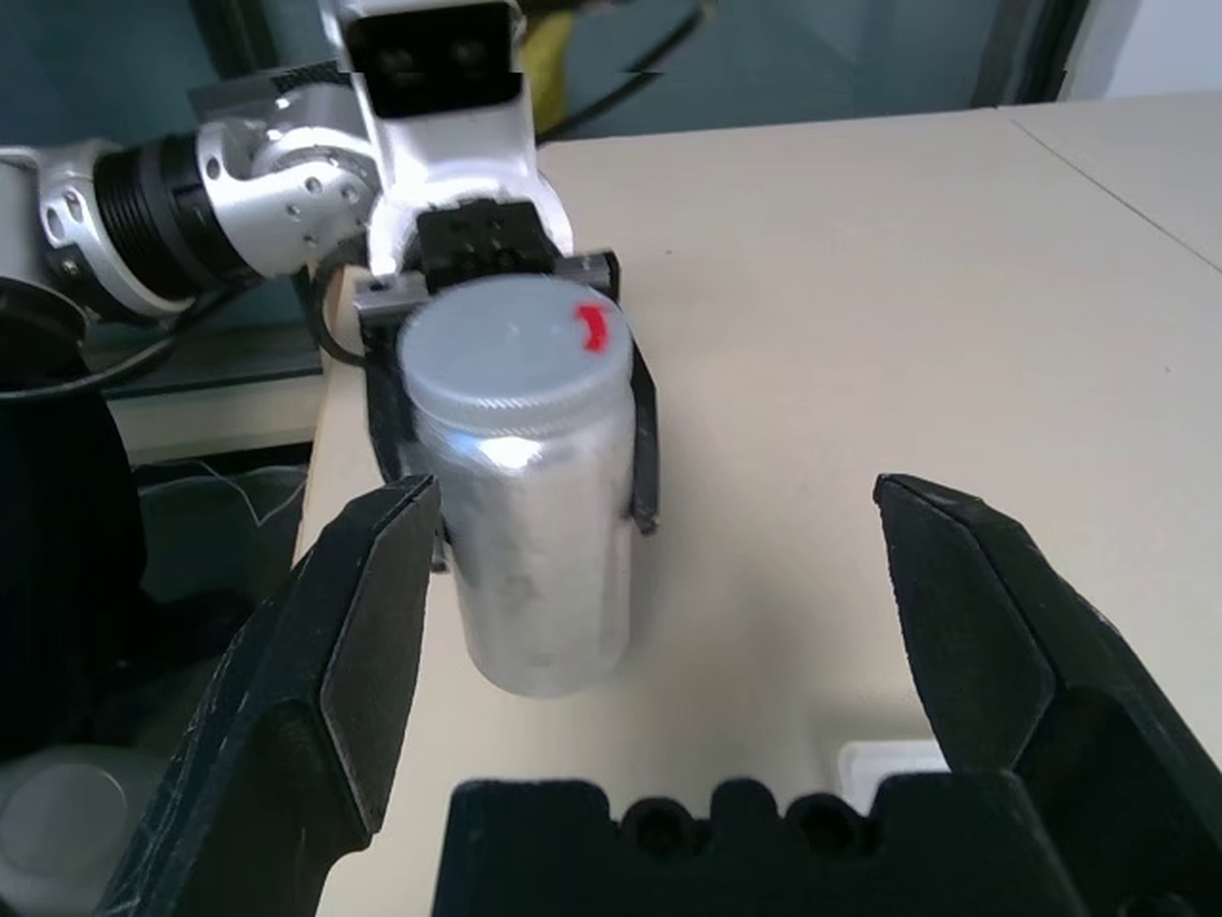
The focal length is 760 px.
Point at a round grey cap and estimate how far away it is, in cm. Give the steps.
Position in the image: (506, 354)
Edges: (400, 354), (631, 354)
Size in the image = 631 − 400 = 231 px
Actual size ≈ 5.0 cm
Depth = focal length × actual size ÷ size in the image = 760 × 5.0 ÷ 231 = 16.5 cm
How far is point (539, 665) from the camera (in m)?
0.212
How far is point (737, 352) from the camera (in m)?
0.464
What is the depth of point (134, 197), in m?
0.264
